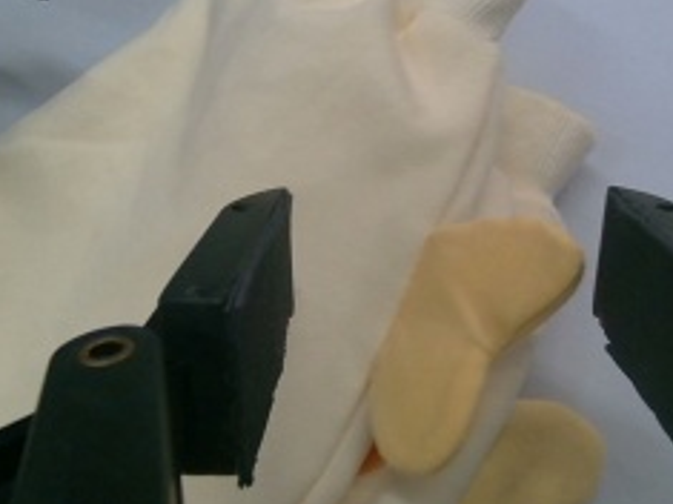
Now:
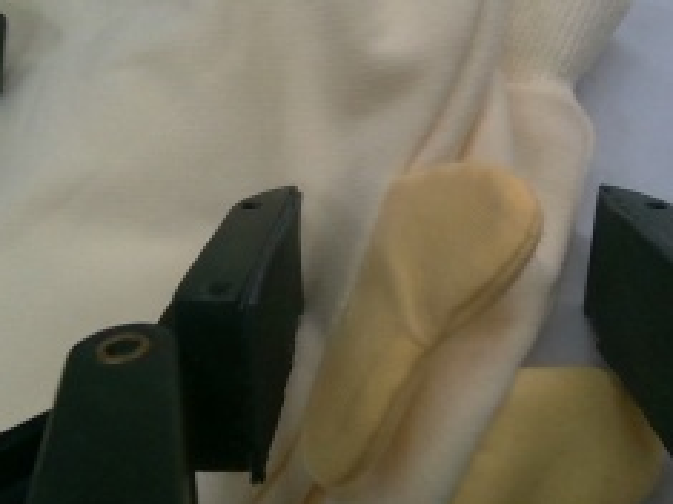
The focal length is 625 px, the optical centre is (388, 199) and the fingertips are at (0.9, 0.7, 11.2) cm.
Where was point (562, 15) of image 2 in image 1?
[549, 147]
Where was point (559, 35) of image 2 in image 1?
[547, 161]
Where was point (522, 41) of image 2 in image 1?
[519, 161]
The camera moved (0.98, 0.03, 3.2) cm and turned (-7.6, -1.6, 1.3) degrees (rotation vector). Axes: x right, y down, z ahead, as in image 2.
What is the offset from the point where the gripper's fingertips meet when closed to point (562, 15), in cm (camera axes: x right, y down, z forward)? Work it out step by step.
Match in image 1: (549, 147)
Lens distortion: small
Corrected for the turn = (549, 147) rotated by (7.6, 1.6, -1.3) degrees = (569, 57)
Parallax in y = 57 − 15 = 42 px
Pixels from centre = 57 − 199 = -142 px
Depth = (focal length × move down − pixels from centre × move ahead) ÷ parallax = (625 × 0.03 − (-142) × 3.2) ÷ 42 = (18.75 − (-454.4)) ÷ 42 = 473.15 ÷ 42 = 11.3 cm
Right of the camera = (x − centre x) × depth ÷ focal length = (562 − 388) × 11.3 ÷ 625 = 3.1 cm
Down from the camera = (y − centre y) × depth ÷ focal length = (15 − 199) × 11.3 ÷ 625 = -3.3 cm
From the fingertips = (right, down, depth) − fingertips = (3.1, -3.3, 11.3) − (0.9, 0.7, 11.2) = (2.2, -4.0, 0.1) cm
Would the fingertips close on that exact spot? no
